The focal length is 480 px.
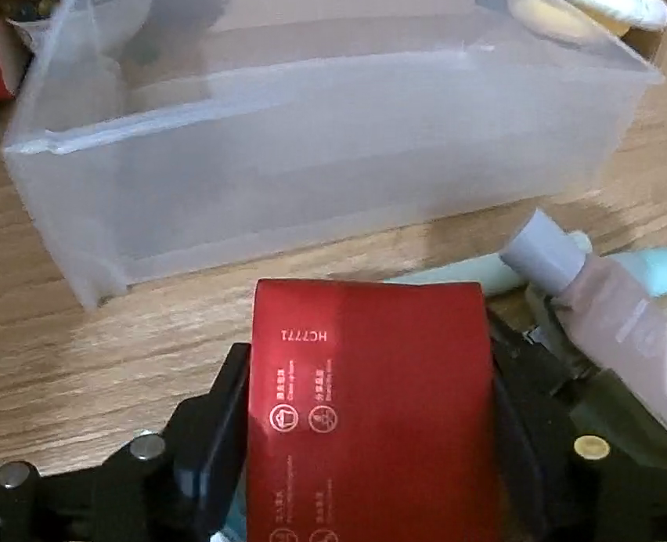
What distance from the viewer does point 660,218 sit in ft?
0.72

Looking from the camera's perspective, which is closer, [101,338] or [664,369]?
[664,369]

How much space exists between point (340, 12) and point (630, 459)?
11.05 inches

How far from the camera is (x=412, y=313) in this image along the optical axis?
11.0 centimetres

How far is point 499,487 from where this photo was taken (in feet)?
0.30

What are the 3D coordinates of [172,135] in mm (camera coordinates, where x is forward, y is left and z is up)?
(124, 45, 36)

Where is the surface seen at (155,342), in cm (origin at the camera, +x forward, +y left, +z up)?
(16.4, 6.4, -2.6)

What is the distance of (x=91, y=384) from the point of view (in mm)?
151

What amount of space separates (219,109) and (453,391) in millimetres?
94

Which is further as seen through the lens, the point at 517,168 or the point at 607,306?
the point at 517,168

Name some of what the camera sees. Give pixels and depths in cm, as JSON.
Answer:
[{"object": "red box", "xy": [372, 495], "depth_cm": 9.3}]

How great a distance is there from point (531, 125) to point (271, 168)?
10.4 cm

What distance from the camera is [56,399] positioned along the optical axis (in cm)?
14.6

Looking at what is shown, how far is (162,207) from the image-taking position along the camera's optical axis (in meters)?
0.15

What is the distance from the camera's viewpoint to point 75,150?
11.5 cm

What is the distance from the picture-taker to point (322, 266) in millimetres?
189

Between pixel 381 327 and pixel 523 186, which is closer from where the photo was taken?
pixel 381 327

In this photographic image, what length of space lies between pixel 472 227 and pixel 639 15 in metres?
0.23
